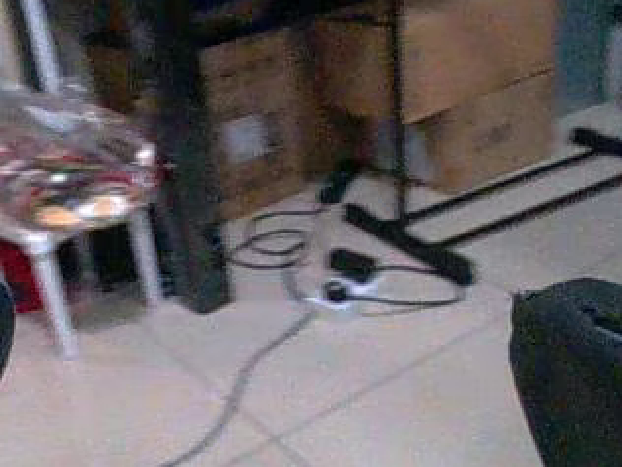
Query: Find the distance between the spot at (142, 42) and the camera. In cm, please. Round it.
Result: Approximately 125 cm.
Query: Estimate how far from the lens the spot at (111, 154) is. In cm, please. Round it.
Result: It's about 125 cm away.
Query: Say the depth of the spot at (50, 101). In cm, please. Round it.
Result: 120 cm, roughly.
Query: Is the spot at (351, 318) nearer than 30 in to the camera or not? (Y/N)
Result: N.
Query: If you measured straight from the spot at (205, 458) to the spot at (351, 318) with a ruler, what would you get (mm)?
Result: Around 387 mm.
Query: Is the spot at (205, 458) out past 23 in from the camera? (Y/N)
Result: Y.
